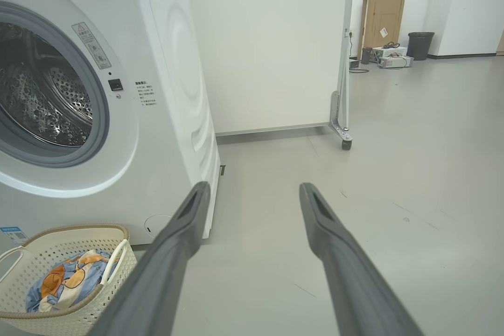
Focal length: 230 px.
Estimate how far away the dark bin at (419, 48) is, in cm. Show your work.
Physical size ≈ 24.9 cm
Edge pixels: (419, 59), (421, 32)
Apparent size = √((421 - 419)² + (59 - 32)²) = 27 px
Depth = focal length · physical size / apparent size = 230 · 24.9 / 27 = 212.1 cm
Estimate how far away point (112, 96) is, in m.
0.406
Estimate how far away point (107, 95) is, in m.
0.406
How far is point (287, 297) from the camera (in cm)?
46.6
